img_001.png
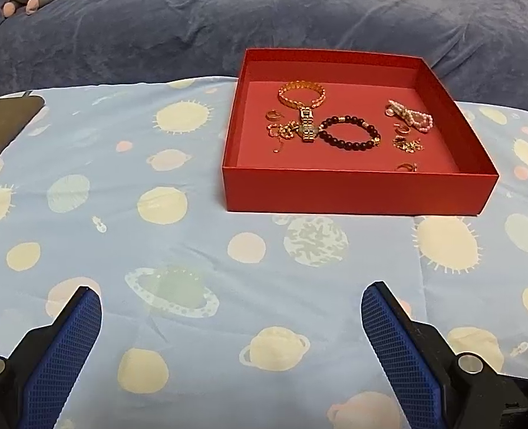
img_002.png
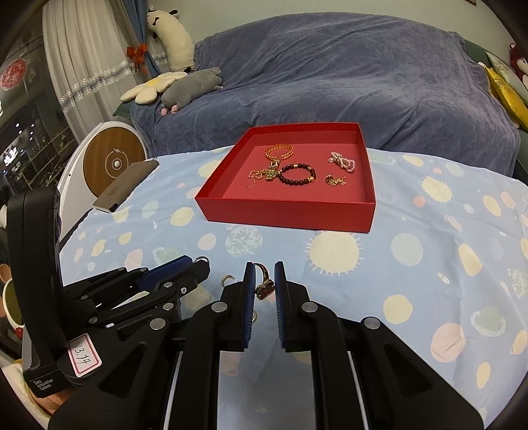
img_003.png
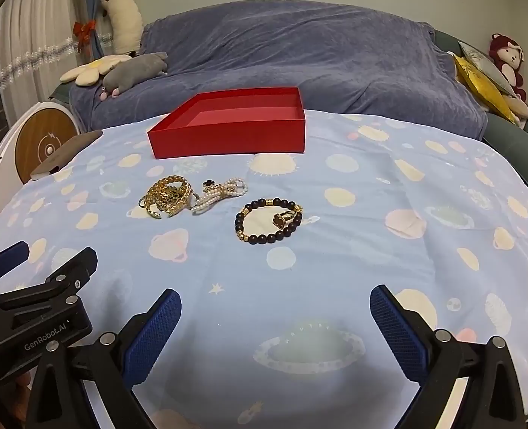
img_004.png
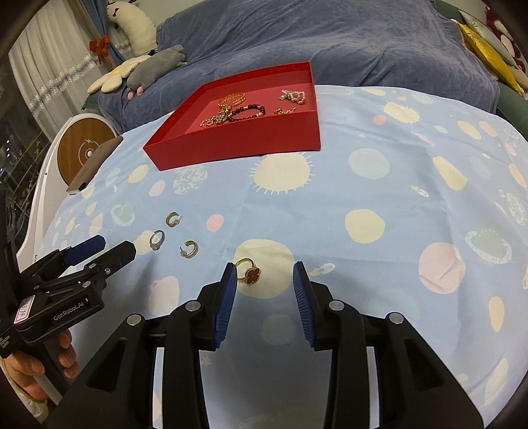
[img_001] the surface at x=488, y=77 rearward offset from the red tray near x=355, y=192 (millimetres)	485
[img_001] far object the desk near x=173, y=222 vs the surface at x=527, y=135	surface at x=527, y=135
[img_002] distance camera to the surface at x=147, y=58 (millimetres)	1105
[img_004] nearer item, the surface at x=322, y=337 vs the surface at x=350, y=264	surface at x=322, y=337
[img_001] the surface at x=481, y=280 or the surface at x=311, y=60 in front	surface at x=481, y=280
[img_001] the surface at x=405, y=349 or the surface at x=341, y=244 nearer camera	surface at x=405, y=349
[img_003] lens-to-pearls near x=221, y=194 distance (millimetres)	249
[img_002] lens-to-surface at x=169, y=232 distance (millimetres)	312
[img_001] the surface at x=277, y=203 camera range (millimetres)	301
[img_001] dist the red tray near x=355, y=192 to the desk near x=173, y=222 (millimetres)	153
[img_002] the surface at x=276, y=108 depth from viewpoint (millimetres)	765
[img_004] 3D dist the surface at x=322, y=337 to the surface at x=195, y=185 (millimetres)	217
